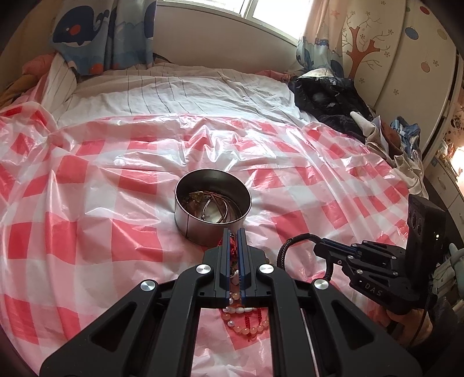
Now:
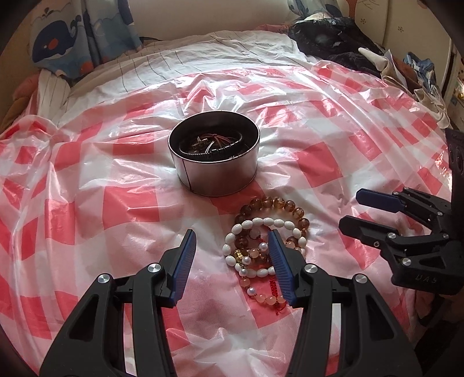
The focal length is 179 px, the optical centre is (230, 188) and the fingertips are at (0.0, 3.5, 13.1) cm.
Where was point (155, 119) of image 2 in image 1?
[159, 159]
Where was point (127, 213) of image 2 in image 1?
[136, 251]
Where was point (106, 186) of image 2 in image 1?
[112, 219]
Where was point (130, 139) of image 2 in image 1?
[134, 174]
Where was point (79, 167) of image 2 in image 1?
[84, 189]
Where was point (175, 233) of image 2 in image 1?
[174, 273]
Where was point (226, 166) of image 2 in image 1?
[221, 226]
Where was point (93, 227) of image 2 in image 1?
[99, 255]
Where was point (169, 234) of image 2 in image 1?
[169, 274]
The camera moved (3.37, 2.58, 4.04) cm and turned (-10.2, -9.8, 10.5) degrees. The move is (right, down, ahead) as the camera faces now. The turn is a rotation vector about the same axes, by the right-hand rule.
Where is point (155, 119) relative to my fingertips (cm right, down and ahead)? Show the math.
Match in image 1: (159, 159)
Lens distortion: too large to triangulate
Depth ≈ 24.8 cm
Right of the camera ≈ -11.7 cm
Down from the camera ≈ -10.8 cm
From the fingertips = (right, down, depth) - fingertips = (-11.7, -10.8, 24.8) - (0.0, 3.5, 13.1) = (-11.7, -14.3, 11.7) cm
Between the fingers? no
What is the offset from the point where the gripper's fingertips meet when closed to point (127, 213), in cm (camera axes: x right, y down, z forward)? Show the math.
Match in image 1: (136, 251)
Lens distortion: noticeable, but triangulation still works here
With the camera's turn undone = (136, 251) rotated by (10.2, 9.8, -10.5) degrees = (184, 226)
Parallax in x = 184 - 127 = 57 px
Pixels from centre = 184 - 230 = -46 px
Depth = (focal length * move right - pixels from centre * move ahead) / parallax = (179 * 3.37 - (-46) * 4.04) / 57 = (603.23 - (-185.84)) / 57 = 789.07 / 57 = 13.8 cm
Right of the camera ≈ -9.1 cm
Down from the camera ≈ 2.1 cm
From the fingertips = (right, down, depth) - fingertips = (-9.1, 2.1, 13.8) - (0.0, 3.5, 13.1) = (-9.1, -1.4, 0.7) cm
Between the fingers? no
